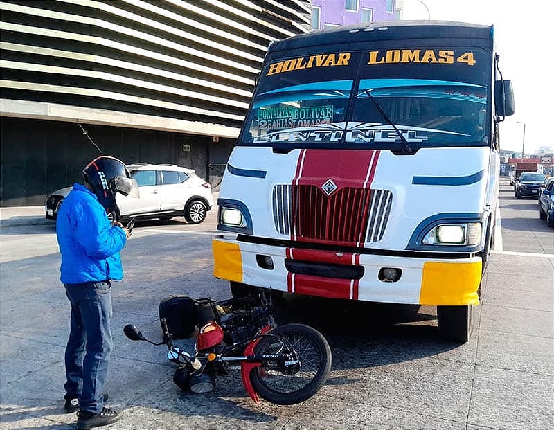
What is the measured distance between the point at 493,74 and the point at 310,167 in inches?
79.6

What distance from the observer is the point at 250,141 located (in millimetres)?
5504

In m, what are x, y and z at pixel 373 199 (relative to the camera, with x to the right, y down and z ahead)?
(0.78, -0.13, 4.37)

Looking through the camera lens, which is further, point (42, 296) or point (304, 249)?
point (42, 296)

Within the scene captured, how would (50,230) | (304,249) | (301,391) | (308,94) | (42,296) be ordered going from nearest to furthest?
(301,391) < (304,249) < (308,94) < (42,296) < (50,230)

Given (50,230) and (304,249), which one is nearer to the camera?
(304,249)

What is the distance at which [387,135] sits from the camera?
4.86 metres

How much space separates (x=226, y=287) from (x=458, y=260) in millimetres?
3681

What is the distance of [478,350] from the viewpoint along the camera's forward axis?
496 cm

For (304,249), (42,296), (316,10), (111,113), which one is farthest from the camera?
(316,10)

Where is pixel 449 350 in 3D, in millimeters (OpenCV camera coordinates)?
(1574, 1230, 4957)

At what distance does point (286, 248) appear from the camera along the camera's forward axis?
4633 millimetres

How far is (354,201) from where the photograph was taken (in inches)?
173

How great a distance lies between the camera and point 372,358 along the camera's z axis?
477 centimetres

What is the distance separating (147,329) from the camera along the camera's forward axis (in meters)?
5.47

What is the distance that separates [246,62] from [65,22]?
9683 mm

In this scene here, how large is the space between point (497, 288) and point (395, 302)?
12.2ft

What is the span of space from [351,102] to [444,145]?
40.4 inches

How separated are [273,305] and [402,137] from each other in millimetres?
2533

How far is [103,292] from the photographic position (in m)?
3.54

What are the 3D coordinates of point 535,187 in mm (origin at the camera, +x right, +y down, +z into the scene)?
(14494, -1513, 30484)

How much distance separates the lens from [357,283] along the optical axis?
14.5ft

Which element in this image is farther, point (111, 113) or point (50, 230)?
point (111, 113)
